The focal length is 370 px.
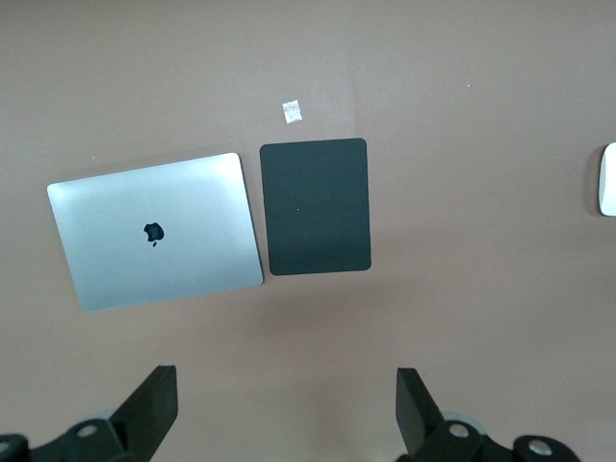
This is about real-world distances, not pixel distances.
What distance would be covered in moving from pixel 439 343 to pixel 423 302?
7.8 cm

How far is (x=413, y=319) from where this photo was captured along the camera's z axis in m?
0.616

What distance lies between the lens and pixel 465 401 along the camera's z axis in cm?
64.3

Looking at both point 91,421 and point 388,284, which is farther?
point 388,284

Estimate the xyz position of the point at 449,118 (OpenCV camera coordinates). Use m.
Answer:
(0.207, -0.175, 0.558)

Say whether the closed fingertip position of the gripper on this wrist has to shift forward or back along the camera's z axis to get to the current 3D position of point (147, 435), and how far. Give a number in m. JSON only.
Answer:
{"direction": "back", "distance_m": 0.039}

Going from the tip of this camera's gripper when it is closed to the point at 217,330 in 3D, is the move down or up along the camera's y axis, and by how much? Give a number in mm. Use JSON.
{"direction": "down", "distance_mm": 97}

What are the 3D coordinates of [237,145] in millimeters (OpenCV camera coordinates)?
(-112, -136, 567)

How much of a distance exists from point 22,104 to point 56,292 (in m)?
0.297

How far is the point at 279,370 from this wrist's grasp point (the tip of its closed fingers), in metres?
0.501

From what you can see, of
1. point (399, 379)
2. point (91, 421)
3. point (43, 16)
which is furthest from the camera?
point (43, 16)

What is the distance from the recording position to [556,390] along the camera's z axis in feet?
2.093

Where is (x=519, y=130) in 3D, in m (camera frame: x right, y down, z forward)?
(0.315, -0.159, 0.561)

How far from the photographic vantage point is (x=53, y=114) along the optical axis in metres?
0.560

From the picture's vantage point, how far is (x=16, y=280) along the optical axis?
1.997ft

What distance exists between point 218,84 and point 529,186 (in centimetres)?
50.0

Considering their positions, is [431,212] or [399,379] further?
[431,212]

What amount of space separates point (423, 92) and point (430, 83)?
1.7 centimetres

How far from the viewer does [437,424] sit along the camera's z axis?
111mm

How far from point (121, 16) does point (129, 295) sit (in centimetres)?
42.0

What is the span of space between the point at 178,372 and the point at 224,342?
0.329 feet

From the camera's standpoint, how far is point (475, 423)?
64.7 centimetres

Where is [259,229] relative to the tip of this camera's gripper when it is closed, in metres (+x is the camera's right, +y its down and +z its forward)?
(-0.071, -0.071, 0.425)

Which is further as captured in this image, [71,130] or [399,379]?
[71,130]

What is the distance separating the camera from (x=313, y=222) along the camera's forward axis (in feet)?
1.925

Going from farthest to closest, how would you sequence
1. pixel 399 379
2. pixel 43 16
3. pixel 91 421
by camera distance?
pixel 43 16, pixel 399 379, pixel 91 421

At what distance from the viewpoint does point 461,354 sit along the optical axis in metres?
0.627
